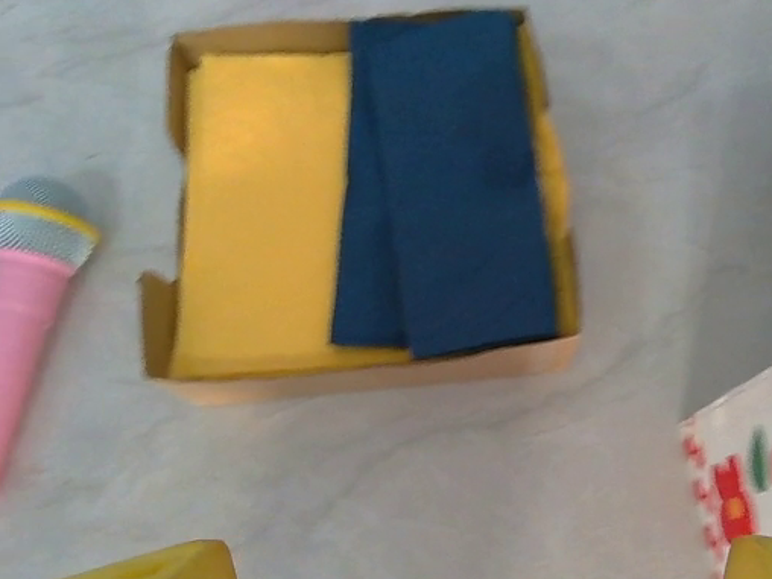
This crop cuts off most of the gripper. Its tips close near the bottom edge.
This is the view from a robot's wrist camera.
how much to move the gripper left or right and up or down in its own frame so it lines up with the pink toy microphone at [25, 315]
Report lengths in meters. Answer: 0.238 m to the left / 0.051 m down.
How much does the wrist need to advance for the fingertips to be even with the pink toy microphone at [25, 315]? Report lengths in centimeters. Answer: 22.1 cm.
